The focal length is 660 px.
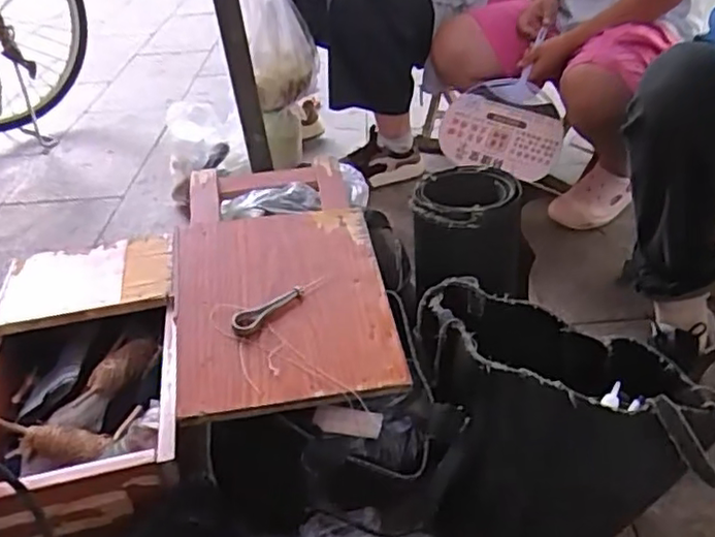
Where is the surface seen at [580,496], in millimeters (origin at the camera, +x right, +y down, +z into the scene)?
(212, 217, 615)

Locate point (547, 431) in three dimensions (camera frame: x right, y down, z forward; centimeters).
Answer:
(17.7, 15.1, 60.4)

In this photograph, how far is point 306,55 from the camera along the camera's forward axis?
4.444ft

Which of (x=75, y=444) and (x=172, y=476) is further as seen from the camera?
(x=75, y=444)

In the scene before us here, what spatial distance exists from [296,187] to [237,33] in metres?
0.319

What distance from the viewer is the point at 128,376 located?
2.770 feet

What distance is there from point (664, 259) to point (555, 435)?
0.285 metres

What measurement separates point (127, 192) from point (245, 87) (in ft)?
1.842

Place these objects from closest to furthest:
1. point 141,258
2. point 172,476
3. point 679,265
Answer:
point 172,476
point 679,265
point 141,258

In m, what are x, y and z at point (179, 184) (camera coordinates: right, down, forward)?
(-0.380, -0.180, 1.429)

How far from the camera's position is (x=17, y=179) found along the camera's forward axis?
1651 mm

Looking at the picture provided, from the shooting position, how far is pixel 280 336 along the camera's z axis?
2.229 ft

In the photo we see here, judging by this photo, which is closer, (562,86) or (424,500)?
(424,500)

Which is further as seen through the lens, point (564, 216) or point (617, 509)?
point (564, 216)

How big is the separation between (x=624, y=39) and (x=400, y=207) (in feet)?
1.786

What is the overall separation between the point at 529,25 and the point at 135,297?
784 millimetres

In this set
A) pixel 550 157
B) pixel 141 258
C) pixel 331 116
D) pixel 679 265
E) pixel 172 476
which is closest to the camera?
pixel 172 476

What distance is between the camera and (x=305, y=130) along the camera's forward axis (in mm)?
1614

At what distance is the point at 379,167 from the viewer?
1380mm

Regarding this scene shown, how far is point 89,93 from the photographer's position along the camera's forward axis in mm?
2217

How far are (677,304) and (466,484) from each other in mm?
401

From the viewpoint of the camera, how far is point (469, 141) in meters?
1.114

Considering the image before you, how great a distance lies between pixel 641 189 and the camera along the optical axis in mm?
736
